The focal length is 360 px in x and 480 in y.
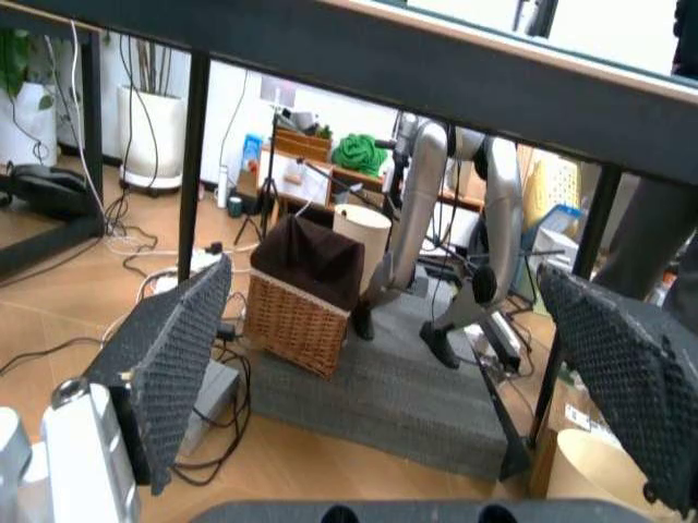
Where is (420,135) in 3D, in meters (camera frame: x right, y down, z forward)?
(0.217, -0.279, 1.043)

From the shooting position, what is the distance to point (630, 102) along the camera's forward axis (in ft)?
0.813

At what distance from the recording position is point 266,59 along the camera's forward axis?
26.3cm

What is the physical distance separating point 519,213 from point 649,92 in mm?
879

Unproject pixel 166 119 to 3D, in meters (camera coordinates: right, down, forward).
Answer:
(-1.148, -0.677, 2.227)

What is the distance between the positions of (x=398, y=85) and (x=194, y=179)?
87.2 centimetres

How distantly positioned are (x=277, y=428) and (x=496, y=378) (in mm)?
855

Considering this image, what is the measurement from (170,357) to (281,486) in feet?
3.005

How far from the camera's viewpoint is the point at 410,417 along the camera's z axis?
3.322 feet

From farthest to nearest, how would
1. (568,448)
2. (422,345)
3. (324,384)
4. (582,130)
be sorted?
(422,345)
(324,384)
(568,448)
(582,130)

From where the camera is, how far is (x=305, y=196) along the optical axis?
2343 mm

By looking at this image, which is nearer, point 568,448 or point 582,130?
point 582,130

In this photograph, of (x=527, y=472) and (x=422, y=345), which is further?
(x=422, y=345)

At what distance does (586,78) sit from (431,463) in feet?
3.172

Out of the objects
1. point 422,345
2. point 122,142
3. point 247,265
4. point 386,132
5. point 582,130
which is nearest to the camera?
point 582,130

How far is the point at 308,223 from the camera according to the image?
135.5cm

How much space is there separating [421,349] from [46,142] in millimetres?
2476

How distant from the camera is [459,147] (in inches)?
42.26

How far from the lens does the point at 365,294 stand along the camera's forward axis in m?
1.263

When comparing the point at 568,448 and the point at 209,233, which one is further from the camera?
the point at 209,233

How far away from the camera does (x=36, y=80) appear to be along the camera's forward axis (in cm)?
218.7

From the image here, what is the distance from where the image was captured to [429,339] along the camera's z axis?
1341mm

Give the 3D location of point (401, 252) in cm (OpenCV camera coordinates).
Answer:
(16.8, -2.1, 107.8)
